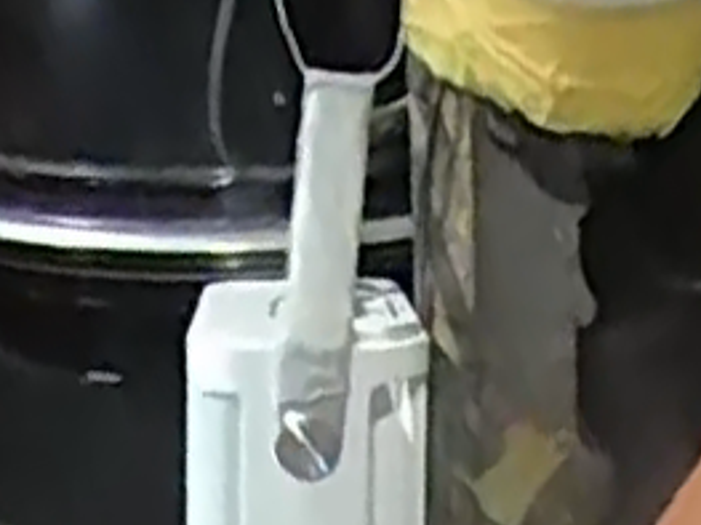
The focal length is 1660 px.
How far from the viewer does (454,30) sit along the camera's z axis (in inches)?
26.63

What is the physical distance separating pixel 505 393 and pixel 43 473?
0.414m

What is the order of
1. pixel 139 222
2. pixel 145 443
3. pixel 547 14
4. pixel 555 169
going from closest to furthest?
pixel 547 14
pixel 555 169
pixel 139 222
pixel 145 443

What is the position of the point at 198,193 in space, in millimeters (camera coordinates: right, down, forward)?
(-82, -37, 893)

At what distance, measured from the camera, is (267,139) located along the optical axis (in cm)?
91.8

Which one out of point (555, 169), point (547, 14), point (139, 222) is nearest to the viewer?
point (547, 14)

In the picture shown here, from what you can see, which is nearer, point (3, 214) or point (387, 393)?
point (387, 393)

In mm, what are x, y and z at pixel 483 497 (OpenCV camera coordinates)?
(58, 104, 742)

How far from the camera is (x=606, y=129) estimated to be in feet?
2.109

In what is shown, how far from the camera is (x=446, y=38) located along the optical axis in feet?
2.227

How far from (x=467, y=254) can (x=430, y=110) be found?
6.3 cm

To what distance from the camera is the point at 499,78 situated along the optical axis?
67.3 centimetres

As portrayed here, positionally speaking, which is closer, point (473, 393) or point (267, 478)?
point (267, 478)

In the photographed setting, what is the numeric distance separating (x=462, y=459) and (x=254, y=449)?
11.6 centimetres

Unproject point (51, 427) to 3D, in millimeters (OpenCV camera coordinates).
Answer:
(-185, 103, 1016)

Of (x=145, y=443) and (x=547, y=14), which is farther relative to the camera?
(x=145, y=443)

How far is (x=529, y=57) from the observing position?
633mm

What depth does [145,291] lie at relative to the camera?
87.7 centimetres

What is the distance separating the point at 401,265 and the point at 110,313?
6.46 inches

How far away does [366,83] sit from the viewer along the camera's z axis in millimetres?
740

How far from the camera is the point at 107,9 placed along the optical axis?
0.972m

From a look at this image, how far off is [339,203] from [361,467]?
117mm

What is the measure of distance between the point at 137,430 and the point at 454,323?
0.291 metres
